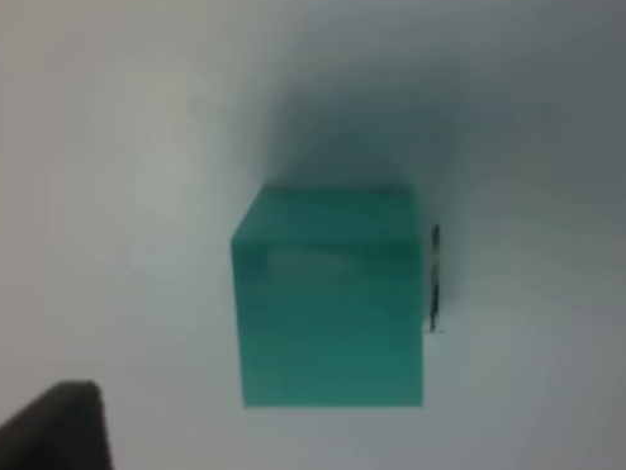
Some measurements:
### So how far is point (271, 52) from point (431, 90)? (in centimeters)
It comes to 4 centimeters.

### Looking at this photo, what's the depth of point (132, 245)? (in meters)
The depth is 0.20 meters.

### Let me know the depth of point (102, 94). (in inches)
It's about 7 inches away.

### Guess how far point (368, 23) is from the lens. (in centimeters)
Close to 18 centimeters.

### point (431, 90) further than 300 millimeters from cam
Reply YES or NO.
NO

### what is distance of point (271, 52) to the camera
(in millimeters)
It's 181 millimeters away.

